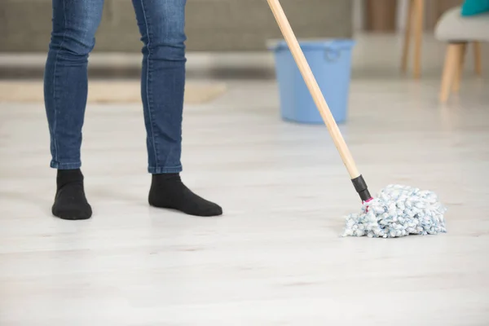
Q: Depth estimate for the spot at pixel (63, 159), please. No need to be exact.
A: 3.4 m
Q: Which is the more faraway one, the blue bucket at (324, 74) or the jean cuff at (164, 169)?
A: the blue bucket
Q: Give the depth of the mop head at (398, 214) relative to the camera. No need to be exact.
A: 3.1 m
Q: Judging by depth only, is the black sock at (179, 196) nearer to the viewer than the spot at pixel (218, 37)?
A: yep
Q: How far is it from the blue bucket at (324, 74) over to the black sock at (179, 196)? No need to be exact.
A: 1.7 m
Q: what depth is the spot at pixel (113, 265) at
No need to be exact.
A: 3.0 m
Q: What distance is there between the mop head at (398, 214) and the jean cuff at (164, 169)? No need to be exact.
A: 0.7 m
